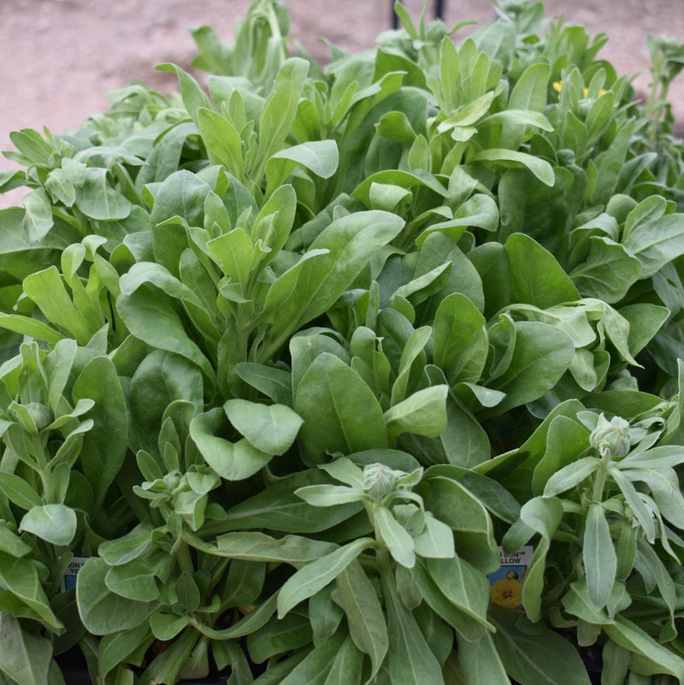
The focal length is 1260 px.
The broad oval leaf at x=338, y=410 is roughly 1.8 inches across.
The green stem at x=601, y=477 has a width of 0.2 inches.
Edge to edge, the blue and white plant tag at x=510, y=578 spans 0.8 inches.
